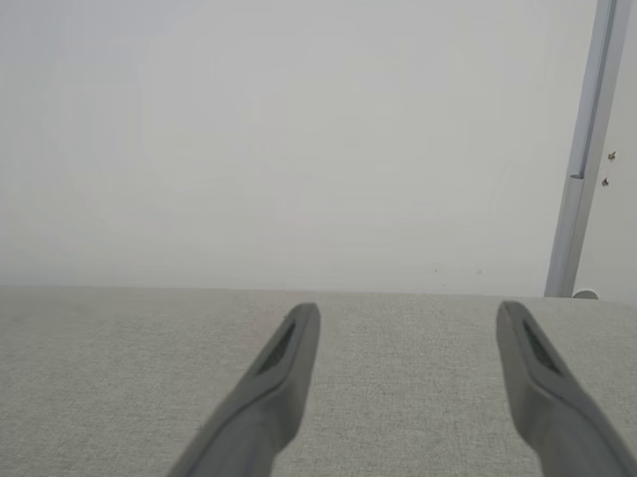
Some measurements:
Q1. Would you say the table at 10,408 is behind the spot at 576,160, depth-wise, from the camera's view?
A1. No.

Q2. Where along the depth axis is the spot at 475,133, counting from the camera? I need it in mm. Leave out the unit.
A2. 551

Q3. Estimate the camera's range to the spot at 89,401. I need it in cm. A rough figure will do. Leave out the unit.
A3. 34

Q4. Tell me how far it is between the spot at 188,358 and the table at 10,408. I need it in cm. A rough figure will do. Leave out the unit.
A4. 12

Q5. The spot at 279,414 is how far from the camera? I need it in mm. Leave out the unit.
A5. 90

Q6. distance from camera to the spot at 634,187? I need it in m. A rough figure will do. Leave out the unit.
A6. 0.56

